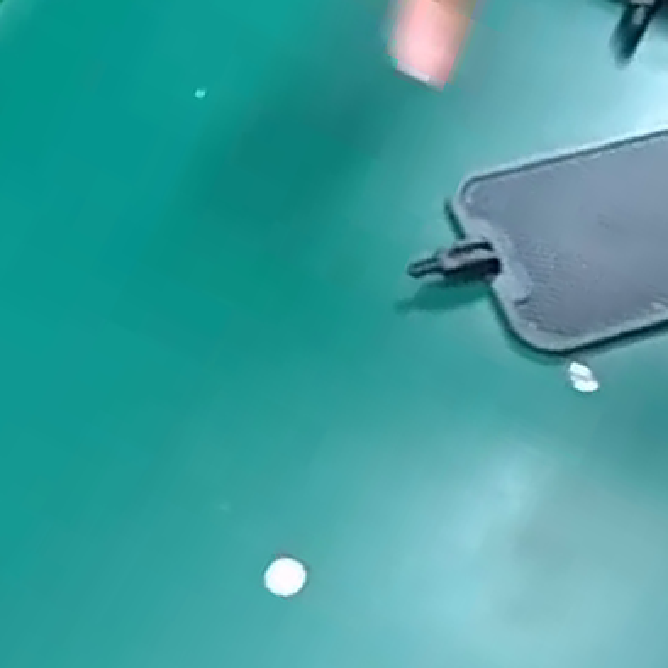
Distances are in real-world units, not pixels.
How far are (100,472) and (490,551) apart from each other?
0.471 feet

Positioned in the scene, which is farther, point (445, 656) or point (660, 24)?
point (660, 24)

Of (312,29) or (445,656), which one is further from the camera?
(312,29)

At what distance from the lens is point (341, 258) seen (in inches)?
19.53

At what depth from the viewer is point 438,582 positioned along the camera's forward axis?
0.463 metres

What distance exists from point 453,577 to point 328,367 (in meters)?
0.090

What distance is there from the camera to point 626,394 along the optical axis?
1.533 feet

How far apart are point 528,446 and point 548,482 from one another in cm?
1.5

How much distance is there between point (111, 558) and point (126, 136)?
6.22 inches

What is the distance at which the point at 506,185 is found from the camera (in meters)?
0.455

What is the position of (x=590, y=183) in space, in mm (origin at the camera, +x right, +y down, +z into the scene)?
(91, -53, 458)

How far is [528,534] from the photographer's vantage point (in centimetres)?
46.4

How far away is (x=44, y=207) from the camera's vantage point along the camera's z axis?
0.499 metres

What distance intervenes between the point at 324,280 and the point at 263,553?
10.4 centimetres

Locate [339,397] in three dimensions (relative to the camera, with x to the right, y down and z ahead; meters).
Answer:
(0.002, 0.024, 0.487)

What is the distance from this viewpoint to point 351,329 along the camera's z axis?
0.493 meters

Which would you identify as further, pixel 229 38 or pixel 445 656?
pixel 229 38

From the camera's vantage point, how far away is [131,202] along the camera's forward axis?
1.642 ft

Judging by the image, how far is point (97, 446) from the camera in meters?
0.484

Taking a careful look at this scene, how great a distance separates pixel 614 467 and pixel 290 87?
0.616 feet

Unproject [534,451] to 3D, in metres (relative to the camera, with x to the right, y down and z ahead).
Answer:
(0.073, 0.043, 0.472)
